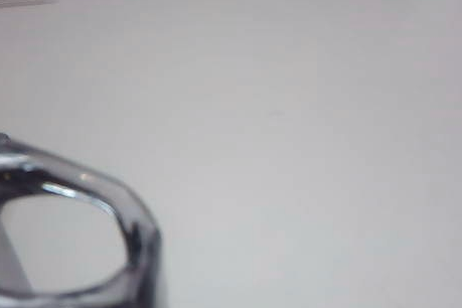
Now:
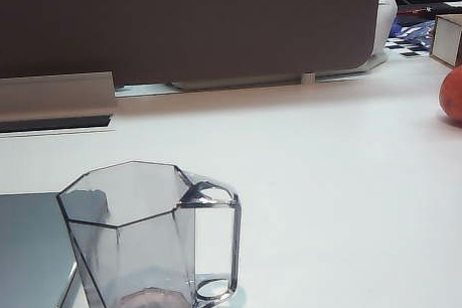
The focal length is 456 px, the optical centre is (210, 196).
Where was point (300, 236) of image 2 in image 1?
[315, 230]
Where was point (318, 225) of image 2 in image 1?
[346, 210]
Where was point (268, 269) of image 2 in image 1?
[257, 303]
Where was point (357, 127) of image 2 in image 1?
[419, 5]
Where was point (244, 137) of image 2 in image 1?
[244, 22]
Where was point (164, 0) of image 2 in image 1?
out of view
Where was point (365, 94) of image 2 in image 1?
out of view
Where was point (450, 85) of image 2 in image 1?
out of view
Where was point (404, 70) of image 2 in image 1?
out of view
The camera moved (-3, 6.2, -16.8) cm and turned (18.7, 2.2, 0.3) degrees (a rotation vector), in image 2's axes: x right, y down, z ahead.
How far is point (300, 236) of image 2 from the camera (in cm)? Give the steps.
Match in image 1: (315, 230)
Lens distortion: small
Corrected for the turn = (315, 230) rotated by (-18.7, -2.2, -0.3) degrees = (305, 388)
Parallax in y = 388 − 236 = 152 px
Pixels from centre = 388 − 196 = 192 px
Depth = (focal length × move down − pixels from centre × move ahead) ÷ parallax = (456 × 6.2 − 192 × (-16.8)) ÷ 152 = (2827.2 − (-3225.6)) ÷ 152 = 6052.8 ÷ 152 = 39.8 cm
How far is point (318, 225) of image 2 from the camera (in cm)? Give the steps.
Match in image 1: (346, 210)
Lens distortion: small
Corrected for the turn = (346, 210) rotated by (-18.7, -2.2, -0.3) degrees = (336, 364)
Parallax in y = 364 − 225 = 139 px
Pixels from centre = 364 − 196 = 168 px
Depth = (focal length × move down − pixels from centre × move ahead) ÷ parallax = (456 × 6.2 − 168 × (-16.8)) ÷ 139 = (2827.2 − (-2822.4)) ÷ 139 = 5649.6 ÷ 139 = 40.6 cm
